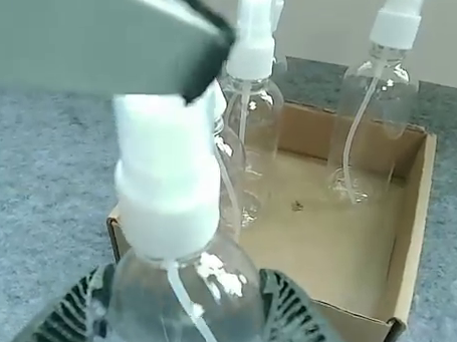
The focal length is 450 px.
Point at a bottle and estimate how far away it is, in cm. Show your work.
Position in the image: (378, 93)
Edges: (346, 72), (417, 90)
Size in the image = √((417 − 346)² + (90 − 72)²) = 73 px
Physical size ≈ 4.0 cm
Distance from the camera = focal length × physical size ÷ size in the image = 450 × 4.0 ÷ 73 = 24.7 cm
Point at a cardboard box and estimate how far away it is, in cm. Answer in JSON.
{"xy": [354, 258], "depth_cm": 26.8}
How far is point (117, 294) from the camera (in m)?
0.112
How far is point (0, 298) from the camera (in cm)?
25.4
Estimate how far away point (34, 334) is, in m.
0.092
